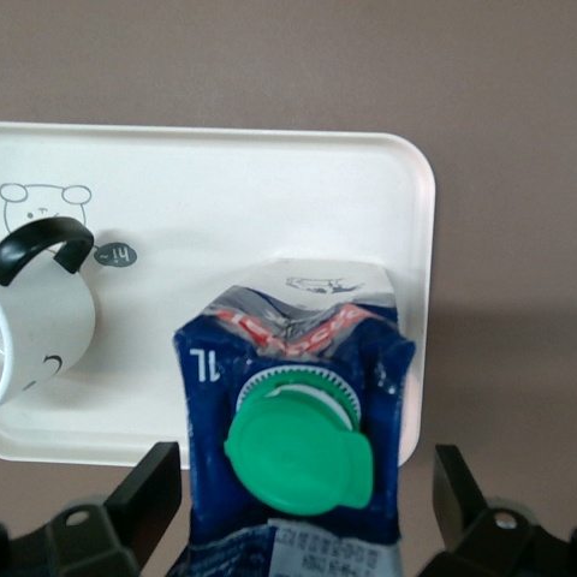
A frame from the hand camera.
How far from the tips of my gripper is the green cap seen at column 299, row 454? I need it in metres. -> Distance is 0.064 m.
